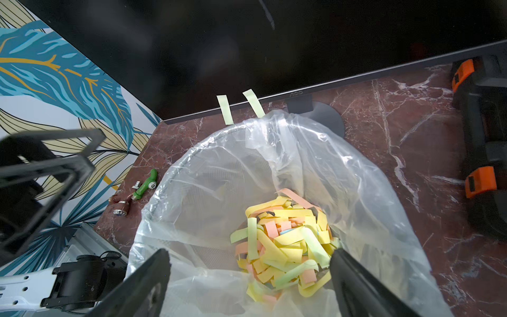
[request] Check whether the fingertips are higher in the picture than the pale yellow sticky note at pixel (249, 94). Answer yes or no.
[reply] No.
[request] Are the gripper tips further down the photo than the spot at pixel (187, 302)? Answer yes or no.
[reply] No.
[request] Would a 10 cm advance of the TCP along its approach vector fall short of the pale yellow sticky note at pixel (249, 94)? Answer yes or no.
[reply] yes
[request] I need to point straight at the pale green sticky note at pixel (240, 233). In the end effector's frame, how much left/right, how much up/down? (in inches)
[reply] Move 0.7 in left and 7.1 in down.
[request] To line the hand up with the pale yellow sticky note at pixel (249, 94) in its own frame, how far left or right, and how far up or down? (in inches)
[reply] Go 0.1 in left and 1.4 in up.
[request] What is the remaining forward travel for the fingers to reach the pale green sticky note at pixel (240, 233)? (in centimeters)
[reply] Still 17.3 cm.
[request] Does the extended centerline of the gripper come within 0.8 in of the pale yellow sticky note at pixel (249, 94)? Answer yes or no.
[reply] no
